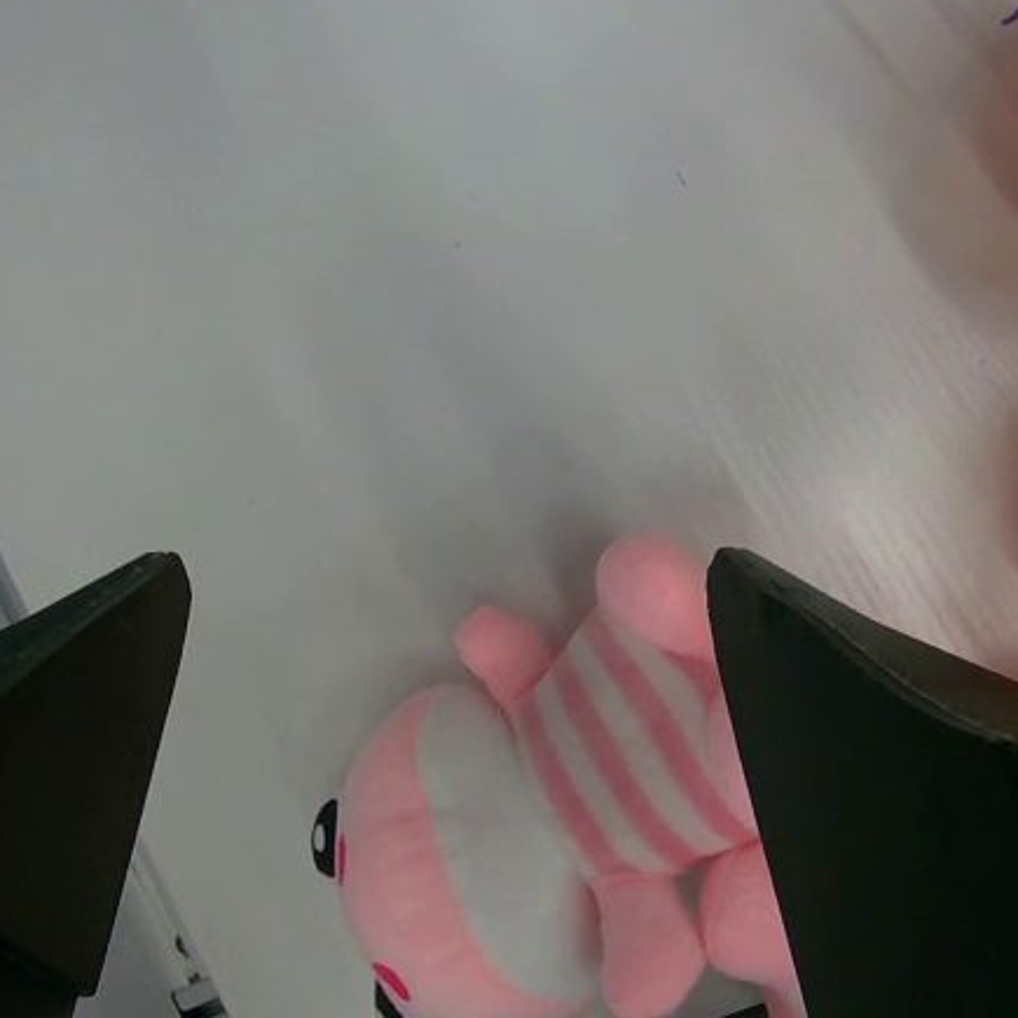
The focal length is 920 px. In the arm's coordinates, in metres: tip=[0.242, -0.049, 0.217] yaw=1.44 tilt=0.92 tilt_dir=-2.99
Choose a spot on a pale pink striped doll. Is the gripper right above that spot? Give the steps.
Pale pink striped doll: pixel (511, 831)
Going straight down, the gripper lands at: (634, 508)
Error right in the picture ≈ -0.027 m
Error up in the picture ≈ -0.097 m
Picture right, in the arm's axes = (cos(yaw), sin(yaw)) = (cos(1.44), sin(1.44)) = (0.130, 0.991)
Picture up, in the arm's axes = (-sin(yaw), cos(yaw)) = (-0.991, 0.130)
Move = error right × picture right + error up × picture up = -0.027 × (0.130, 0.991) + (-0.097) × (-0.991, 0.130) = (0.093, -0.039) m
Goal = tip + move = (0.242, -0.049) + (0.093, -0.039) = (0.335, -0.088) m
Length of the move = √(0.093² + (-0.039)²) = 0.101 m
Lined up (within 0.02 m)? 0.101 ≥ 0.02, so no
